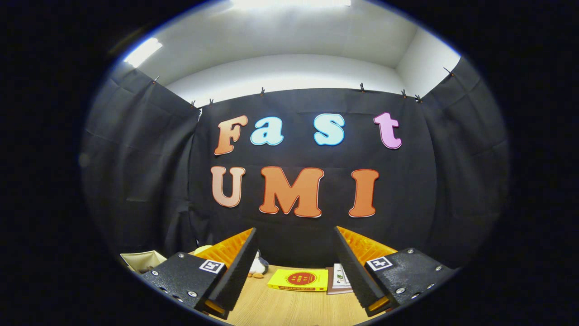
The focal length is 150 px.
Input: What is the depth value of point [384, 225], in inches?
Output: 26.5 in.
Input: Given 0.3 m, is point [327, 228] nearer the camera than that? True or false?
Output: false
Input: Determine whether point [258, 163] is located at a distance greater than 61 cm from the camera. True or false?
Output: true
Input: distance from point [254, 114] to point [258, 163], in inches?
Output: Best guess: 16.8 in.
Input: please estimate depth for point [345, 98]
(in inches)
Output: 34.0 in or so.
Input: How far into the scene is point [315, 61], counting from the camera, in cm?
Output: It's roughly 101.8 cm from the lens.
